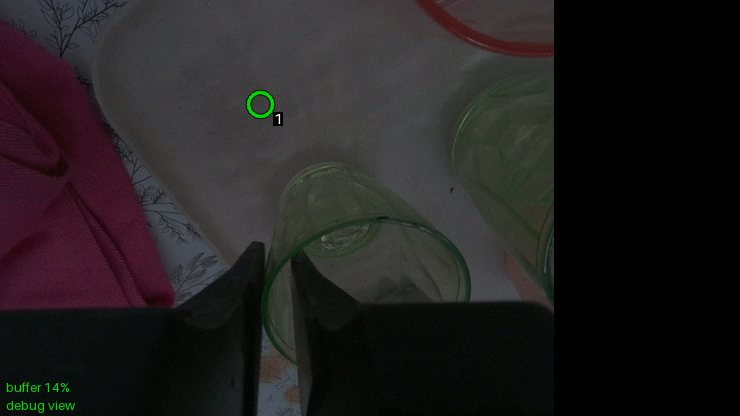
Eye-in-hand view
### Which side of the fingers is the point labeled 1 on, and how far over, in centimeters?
0.9 centimetres left

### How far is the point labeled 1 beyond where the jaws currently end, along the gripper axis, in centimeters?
About 6.4 centimetres

